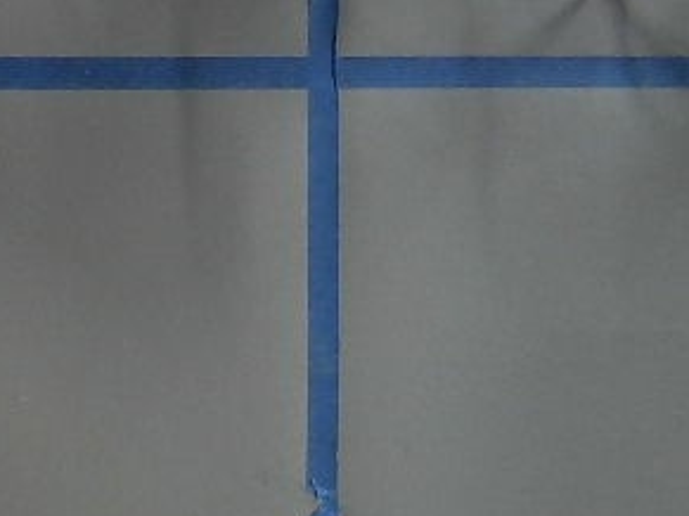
* **the spot at (266, 133) depth estimate (inches):** 13.7
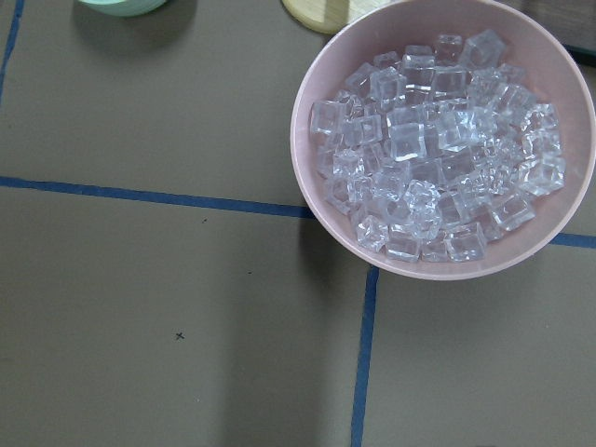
* **the spot at (466, 407) depth estimate (inches):** 14.1
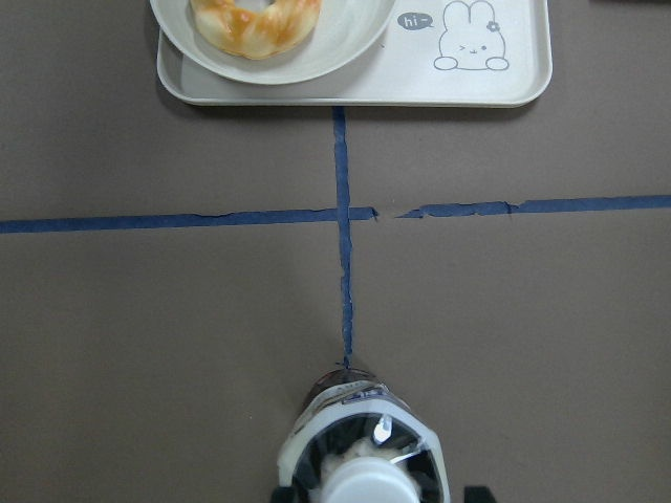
* **the spot at (343, 109) depth estimate (inches):** 15.1
